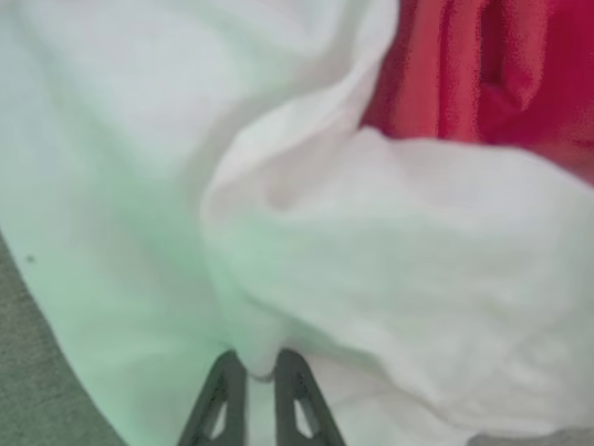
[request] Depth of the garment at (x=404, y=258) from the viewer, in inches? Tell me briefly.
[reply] About 2.8 inches.
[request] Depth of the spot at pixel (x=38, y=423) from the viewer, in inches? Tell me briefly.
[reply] About 4.1 inches.
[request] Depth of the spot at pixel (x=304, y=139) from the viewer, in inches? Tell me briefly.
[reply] About 3.0 inches.
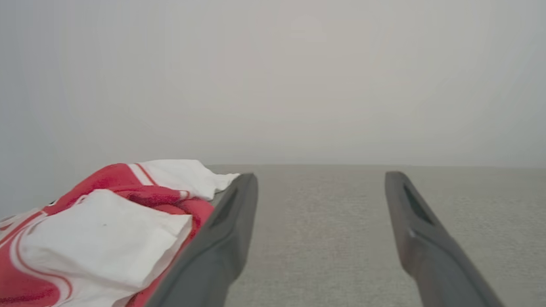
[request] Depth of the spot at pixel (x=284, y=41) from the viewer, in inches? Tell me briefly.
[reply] About 23.3 inches.
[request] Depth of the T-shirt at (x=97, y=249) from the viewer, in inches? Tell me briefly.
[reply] About 10.3 inches.
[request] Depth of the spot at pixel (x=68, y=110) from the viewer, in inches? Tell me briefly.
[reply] About 27.9 inches.
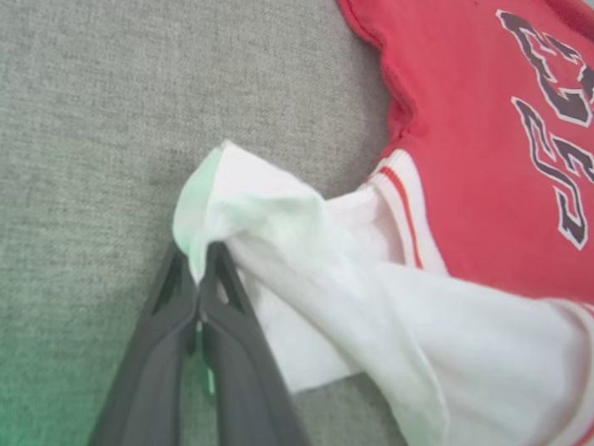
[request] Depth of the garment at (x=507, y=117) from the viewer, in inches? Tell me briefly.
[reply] About 8.0 inches.
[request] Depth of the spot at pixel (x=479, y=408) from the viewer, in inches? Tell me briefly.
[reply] About 4.9 inches.
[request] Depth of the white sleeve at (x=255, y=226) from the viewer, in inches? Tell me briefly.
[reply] About 3.9 inches.
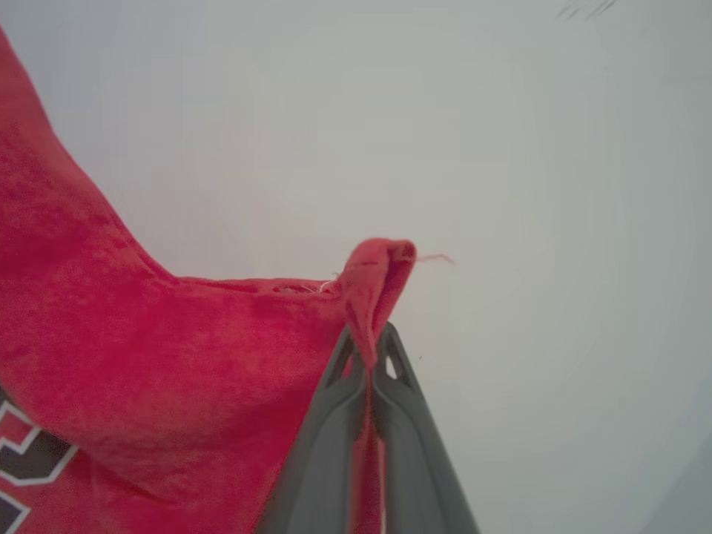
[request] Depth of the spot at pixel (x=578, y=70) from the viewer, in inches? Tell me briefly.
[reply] About 9.5 inches.
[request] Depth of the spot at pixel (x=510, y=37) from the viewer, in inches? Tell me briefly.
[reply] About 9.6 inches.
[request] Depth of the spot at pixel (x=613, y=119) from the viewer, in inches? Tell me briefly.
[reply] About 9.4 inches.
